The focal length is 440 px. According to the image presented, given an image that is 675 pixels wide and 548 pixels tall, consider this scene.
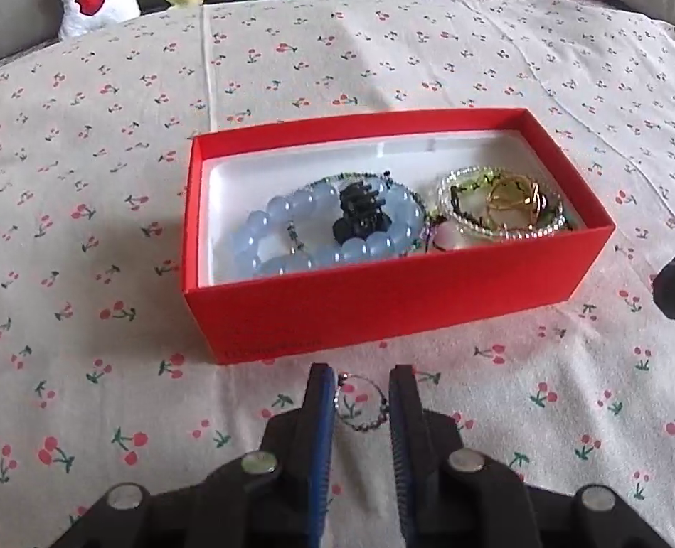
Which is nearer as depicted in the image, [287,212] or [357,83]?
[287,212]

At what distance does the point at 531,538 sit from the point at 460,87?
13.85 inches

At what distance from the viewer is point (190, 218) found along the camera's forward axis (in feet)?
0.551

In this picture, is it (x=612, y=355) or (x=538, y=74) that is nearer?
(x=612, y=355)

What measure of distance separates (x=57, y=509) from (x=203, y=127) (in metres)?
0.258

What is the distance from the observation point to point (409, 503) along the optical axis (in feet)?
0.241

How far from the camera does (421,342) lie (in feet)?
0.621

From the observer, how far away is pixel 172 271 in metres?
0.210

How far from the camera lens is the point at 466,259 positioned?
15.6cm

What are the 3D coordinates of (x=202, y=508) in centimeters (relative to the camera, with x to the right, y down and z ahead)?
(-2.4, 4.1, 6.6)

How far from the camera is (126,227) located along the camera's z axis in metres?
0.228

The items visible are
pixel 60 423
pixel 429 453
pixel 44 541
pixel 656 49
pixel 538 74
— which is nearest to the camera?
pixel 429 453

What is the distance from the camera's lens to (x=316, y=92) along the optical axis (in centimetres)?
31.5

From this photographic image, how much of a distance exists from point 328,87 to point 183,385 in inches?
9.70

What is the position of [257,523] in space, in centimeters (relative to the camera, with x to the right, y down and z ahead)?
(-1.5, 4.4, 6.8)

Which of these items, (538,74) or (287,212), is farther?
(538,74)

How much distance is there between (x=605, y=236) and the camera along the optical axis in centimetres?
16.5

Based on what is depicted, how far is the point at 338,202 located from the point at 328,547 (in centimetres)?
14.0

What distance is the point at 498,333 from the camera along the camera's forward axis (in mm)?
191

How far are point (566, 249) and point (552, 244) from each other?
1.1 cm

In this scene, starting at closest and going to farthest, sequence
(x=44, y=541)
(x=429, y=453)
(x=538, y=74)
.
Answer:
(x=429, y=453)
(x=44, y=541)
(x=538, y=74)

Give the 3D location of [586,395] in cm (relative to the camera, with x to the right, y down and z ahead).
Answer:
(10.8, 5.4, 16.4)

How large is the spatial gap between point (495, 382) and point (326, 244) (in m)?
0.092
